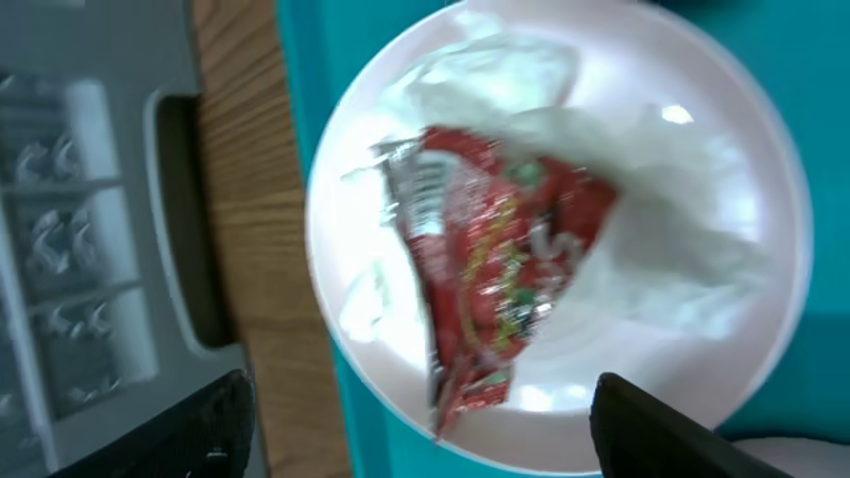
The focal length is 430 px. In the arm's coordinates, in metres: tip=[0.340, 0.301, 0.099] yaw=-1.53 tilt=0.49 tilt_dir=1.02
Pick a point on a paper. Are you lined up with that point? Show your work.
Paper: at (652, 227)
Going straight down, the gripper lands at: (477, 330)
Error right in the picture ≈ 0.049 m
Error up in the picture ≈ 0.028 m
Picture right, in the arm's axes = (cos(yaw), sin(yaw)) = (cos(-1.53), sin(-1.53)) = (0.041, -0.999)
Picture up, in the arm's axes = (-sin(yaw), cos(yaw)) = (0.999, 0.041)
Move = error right × picture right + error up × picture up = 0.049 × (0.041, -0.999) + 0.028 × (0.999, 0.041) = (0.030, -0.048) m
Target = tip + move = (0.340, 0.301) + (0.030, -0.048) = (0.370, 0.253) m
Length of the move = √(0.030² + (-0.048)²) = 0.057 m
Lined up (within 0.02 m)? 0.057 ≥ 0.02, so no
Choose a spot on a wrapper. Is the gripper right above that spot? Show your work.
Wrapper: at (492, 266)
Going straight down, the gripper lands at: (477, 330)
Error right in the picture ≈ 0.005 m
Error up in the picture ≈ 0.022 m
Picture right, in the arm's axes = (cos(yaw), sin(yaw)) = (cos(-1.53), sin(-1.53)) = (0.041, -0.999)
Picture up, in the arm's axes = (-sin(yaw), cos(yaw)) = (0.999, 0.041)
Move = error right × picture right + error up × picture up = 0.005 × (0.041, -0.999) + 0.022 × (0.999, 0.041) = (0.022, -0.004) m
Target = tip + move = (0.340, 0.301) + (0.022, -0.004) = (0.362, 0.297) m
Length of the move = √(0.022² + (-0.004)²) = 0.022 m
Lined up (within 0.02 m)? 0.022 ≥ 0.02, so no
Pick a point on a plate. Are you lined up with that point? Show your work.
Plate: at (757, 158)
Going straight down, the gripper lands at: (477, 330)
Error right in the picture ≈ 0.077 m
Error up in the picture ≈ 0.053 m
Picture right, in the arm's axes = (cos(yaw), sin(yaw)) = (cos(-1.53), sin(-1.53)) = (0.041, -0.999)
Picture up, in the arm's axes = (-sin(yaw), cos(yaw)) = (0.999, 0.041)
Move = error right × picture right + error up × picture up = 0.077 × (0.041, -0.999) + 0.053 × (0.999, 0.041) = (0.056, -0.075) m
Target = tip + move = (0.340, 0.301) + (0.056, -0.075) = (0.396, 0.226) m
Length of the move = √(0.056² + (-0.075)²) = 0.094 m
Lined up (within 0.02 m)? 0.094 ≥ 0.02, so no
